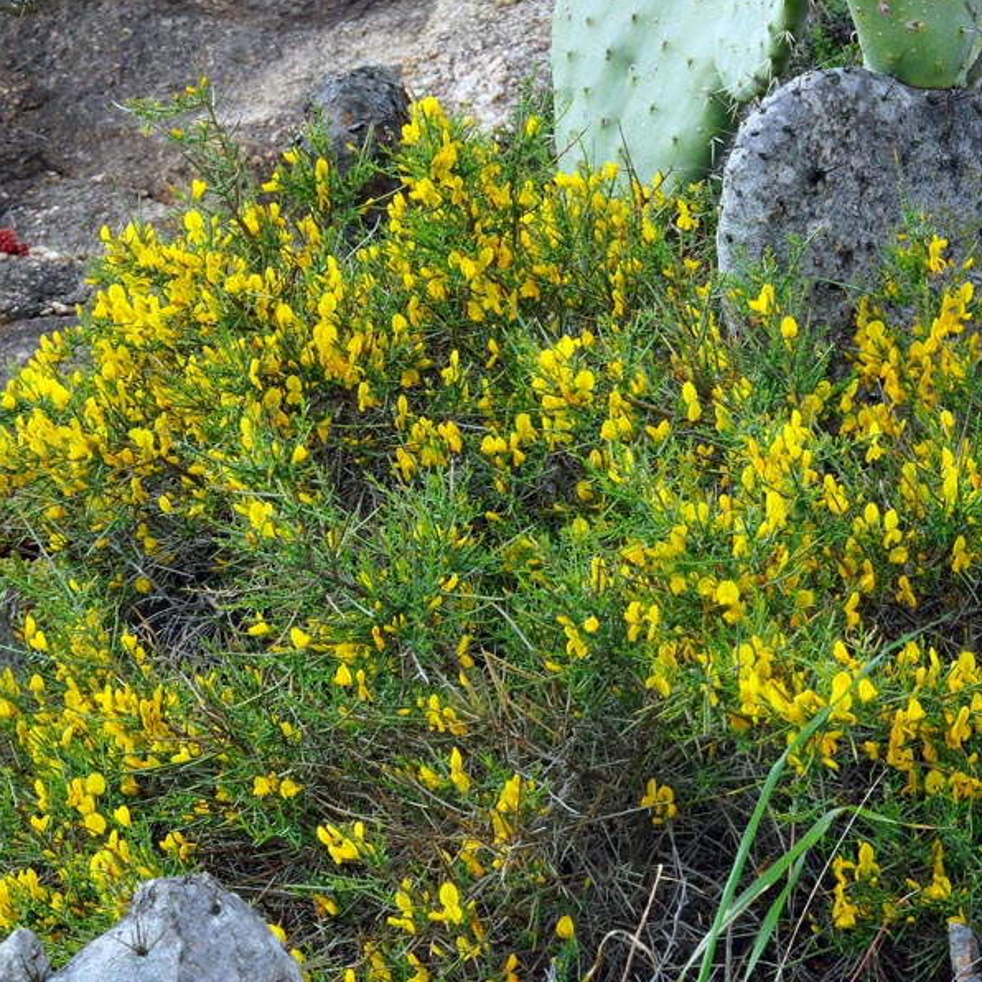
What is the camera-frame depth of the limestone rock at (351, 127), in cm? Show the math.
Edges: (367, 65), (368, 197)
Actual span across the view ≈ 35.9 cm
Span in the image = √((368 − 367)² + (197 − 65)²) = 132 px
Focal length ≈ 1570 px
Distance from the camera = focal length × actual span ÷ span in the image = 1570 × 35.9 ÷ 132 = 427.0 cm
